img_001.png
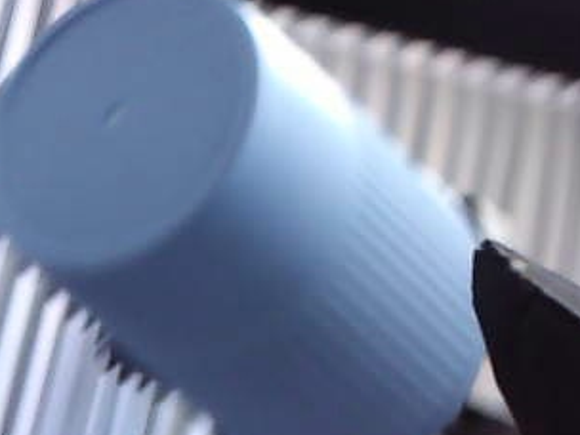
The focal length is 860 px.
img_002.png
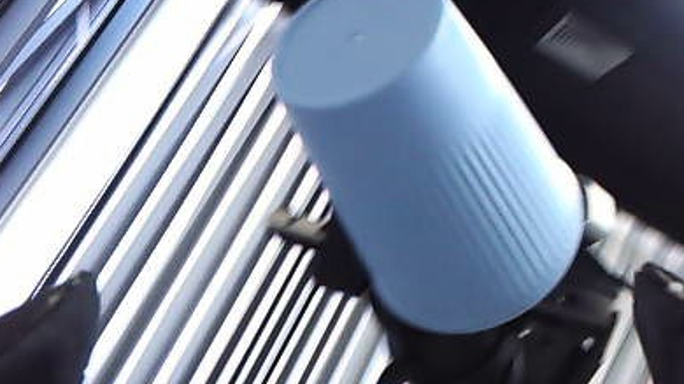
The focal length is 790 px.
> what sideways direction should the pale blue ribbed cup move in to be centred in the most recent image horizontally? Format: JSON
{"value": "left"}
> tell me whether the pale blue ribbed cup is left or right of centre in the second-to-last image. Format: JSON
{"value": "left"}
